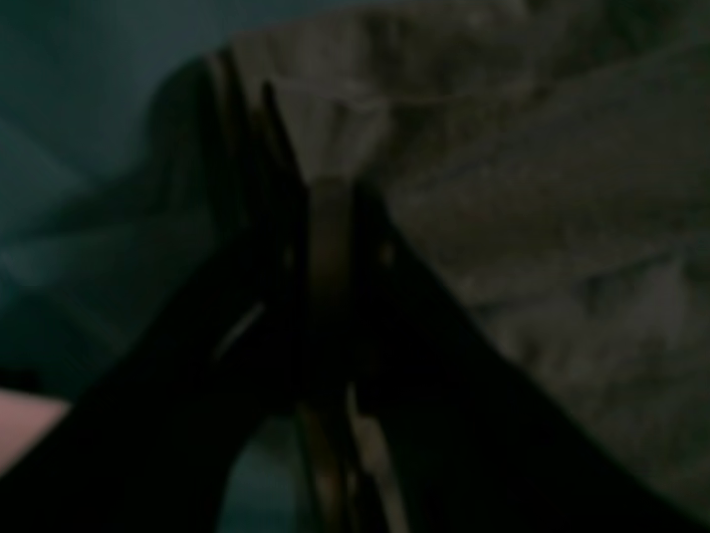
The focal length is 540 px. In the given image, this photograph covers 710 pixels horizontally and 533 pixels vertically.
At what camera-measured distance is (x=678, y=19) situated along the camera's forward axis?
0.447 feet

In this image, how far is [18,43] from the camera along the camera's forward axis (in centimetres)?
11.9

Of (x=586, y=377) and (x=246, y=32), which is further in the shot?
(x=586, y=377)

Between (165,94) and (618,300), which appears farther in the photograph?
(618,300)

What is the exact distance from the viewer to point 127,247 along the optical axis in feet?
0.445

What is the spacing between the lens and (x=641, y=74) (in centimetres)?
13.9

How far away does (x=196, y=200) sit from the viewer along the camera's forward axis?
0.443ft

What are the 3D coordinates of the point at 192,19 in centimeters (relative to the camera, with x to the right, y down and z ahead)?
(-3.8, -5.7, 12.3)

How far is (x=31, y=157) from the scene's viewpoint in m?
0.126

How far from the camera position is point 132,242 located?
0.135 metres

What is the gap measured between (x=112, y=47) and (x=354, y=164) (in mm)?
62

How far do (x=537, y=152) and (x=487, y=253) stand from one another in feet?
0.092

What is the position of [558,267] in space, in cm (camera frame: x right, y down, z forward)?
(5.4, 0.0, 14.9)

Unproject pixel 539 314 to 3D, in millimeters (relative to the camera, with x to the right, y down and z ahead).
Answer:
(50, 13, 152)

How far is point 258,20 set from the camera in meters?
0.126

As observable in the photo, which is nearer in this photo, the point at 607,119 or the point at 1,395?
the point at 1,395

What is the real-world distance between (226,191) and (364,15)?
0.175 feet

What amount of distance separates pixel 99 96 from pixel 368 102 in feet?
0.209

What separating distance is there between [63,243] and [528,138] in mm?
120

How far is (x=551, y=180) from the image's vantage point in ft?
0.464

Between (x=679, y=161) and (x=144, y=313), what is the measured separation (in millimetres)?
147
